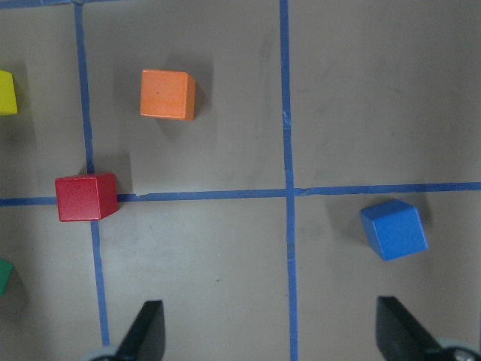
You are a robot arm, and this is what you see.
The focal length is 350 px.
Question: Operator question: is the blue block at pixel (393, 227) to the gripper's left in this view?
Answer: Nope.

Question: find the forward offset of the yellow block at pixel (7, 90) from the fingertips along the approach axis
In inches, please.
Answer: 10.5 inches.

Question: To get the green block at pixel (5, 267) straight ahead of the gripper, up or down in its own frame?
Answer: Down.

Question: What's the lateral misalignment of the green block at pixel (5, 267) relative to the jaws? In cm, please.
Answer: Left: 31.3 centimetres.

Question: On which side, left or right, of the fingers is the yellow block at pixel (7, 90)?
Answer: Left.

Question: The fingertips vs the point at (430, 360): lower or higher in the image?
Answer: Higher.

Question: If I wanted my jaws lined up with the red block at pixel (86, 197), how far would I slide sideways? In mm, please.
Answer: Left: 184 millimetres.

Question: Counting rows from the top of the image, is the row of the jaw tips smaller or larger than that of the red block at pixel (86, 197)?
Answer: Larger.

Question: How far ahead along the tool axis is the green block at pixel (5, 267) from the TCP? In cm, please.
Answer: 27.3 centimetres.

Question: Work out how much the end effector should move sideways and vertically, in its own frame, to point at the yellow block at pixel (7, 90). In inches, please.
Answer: Left: 11.4 inches, up: 5.3 inches.

